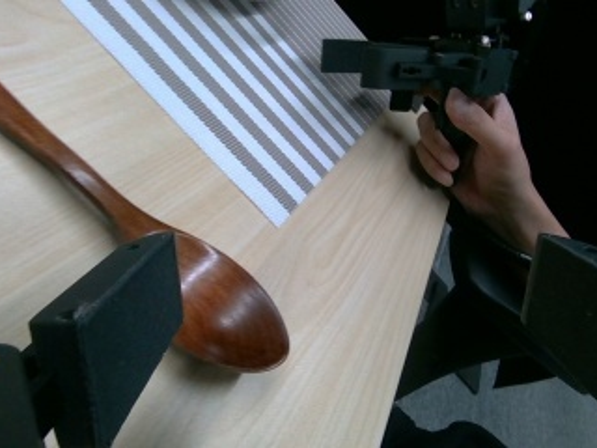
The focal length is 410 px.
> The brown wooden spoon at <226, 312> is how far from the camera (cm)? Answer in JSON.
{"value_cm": 14.8}
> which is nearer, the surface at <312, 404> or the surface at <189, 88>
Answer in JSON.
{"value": "surface at <312, 404>"}
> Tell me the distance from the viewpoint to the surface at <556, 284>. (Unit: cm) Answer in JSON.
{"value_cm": 8.6}
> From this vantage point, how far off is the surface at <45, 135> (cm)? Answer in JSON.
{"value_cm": 14.8}
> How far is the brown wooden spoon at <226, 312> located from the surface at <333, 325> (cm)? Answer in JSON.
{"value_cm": 6.7}
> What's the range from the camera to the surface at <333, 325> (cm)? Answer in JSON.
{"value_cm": 19.7}
